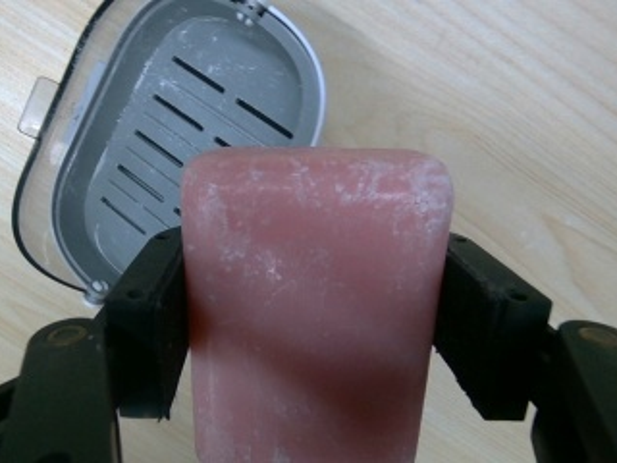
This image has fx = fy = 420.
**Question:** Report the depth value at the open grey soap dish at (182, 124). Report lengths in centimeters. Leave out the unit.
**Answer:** 15.7

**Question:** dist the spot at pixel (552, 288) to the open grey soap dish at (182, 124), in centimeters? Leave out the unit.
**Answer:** 18.9

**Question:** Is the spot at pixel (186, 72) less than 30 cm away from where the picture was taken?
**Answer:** Yes

